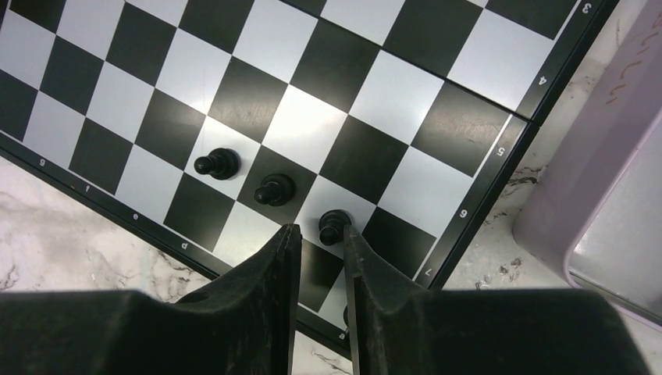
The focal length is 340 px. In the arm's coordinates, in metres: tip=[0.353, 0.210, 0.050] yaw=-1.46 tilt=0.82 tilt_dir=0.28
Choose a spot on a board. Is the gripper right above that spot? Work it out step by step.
Board: at (368, 97)
Where the gripper would land: (323, 230)
Error right in the image: about 0.021 m
Error up in the image: about 0.059 m
Image right, in the arm's axes = (cos(yaw), sin(yaw)) = (cos(-1.46), sin(-1.46)) = (0.111, -0.994)
Image up, in the arm's axes = (-sin(yaw), cos(yaw)) = (0.994, 0.111)
Move = error right * image right + error up * image up = 0.021 * (0.111, -0.994) + 0.059 * (0.994, 0.111) = (0.061, -0.014) m
Target = tip + move = (0.353, 0.210) + (0.061, -0.014) = (0.414, 0.196) m
Distance to move = sqrt(0.061^2 + (-0.014)^2) = 0.063 m
Lined up (within 0.02 m)? 0.063 >= 0.02, so no
